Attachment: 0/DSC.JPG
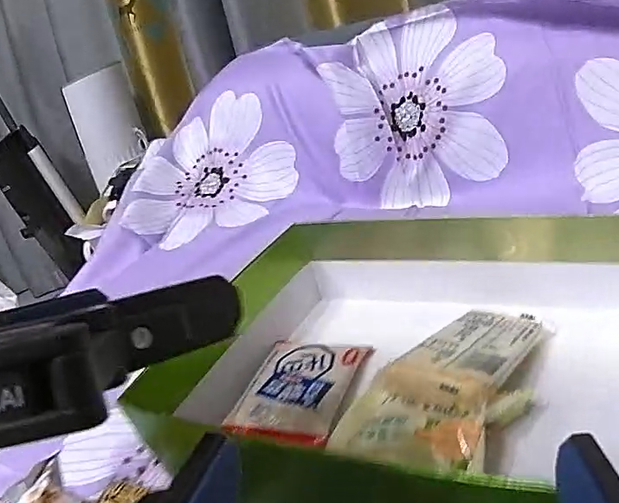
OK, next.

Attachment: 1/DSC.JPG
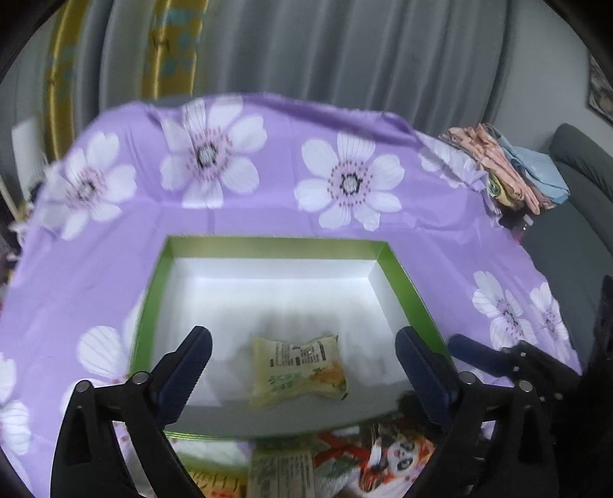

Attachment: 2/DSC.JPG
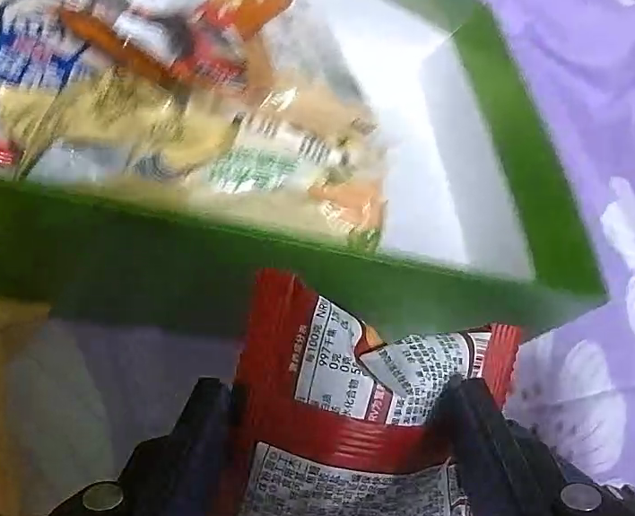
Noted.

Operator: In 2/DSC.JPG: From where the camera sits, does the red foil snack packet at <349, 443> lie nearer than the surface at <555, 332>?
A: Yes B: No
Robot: A
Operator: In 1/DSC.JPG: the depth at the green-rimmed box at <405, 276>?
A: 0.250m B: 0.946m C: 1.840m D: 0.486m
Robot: A
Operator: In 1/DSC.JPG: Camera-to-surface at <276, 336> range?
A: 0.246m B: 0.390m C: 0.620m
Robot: A
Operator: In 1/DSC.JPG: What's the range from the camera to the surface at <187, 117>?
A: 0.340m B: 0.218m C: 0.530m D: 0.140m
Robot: A
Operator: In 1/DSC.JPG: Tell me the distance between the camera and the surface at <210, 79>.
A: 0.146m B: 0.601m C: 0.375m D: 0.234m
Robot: B
